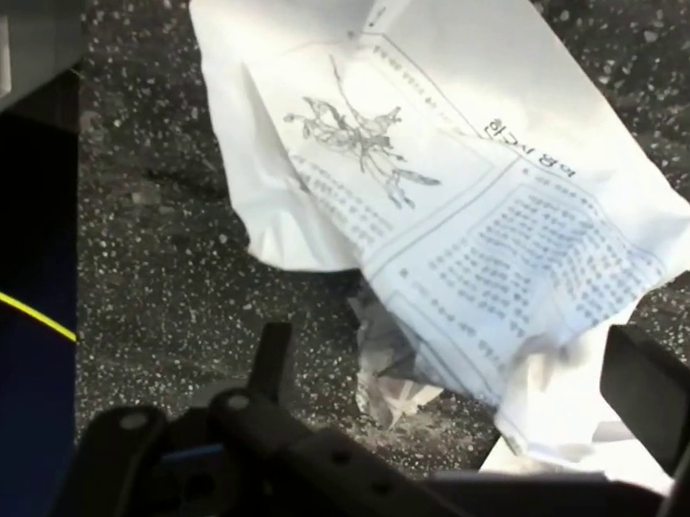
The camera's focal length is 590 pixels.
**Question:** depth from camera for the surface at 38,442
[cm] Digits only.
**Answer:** 75.1

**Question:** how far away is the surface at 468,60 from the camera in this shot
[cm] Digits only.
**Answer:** 17.2

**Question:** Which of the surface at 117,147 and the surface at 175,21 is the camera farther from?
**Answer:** surface at 117,147

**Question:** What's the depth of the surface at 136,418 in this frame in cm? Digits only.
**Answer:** 10.2

